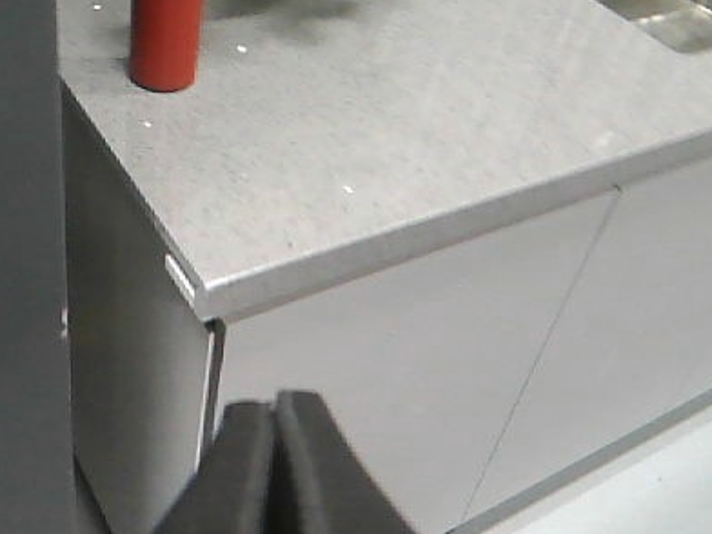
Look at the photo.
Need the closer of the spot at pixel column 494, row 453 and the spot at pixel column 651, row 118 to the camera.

the spot at pixel column 651, row 118

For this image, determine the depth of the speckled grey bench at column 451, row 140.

~86.3 cm

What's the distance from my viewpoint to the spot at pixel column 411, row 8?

~106.5 cm

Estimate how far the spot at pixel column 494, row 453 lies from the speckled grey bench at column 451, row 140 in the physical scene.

~51.2 cm

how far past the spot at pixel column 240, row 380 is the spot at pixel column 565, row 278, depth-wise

~24.3 cm

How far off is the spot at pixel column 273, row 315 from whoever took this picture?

~73.5 cm

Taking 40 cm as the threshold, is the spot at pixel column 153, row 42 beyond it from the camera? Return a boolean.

true

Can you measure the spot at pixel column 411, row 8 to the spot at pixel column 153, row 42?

~39.7 cm

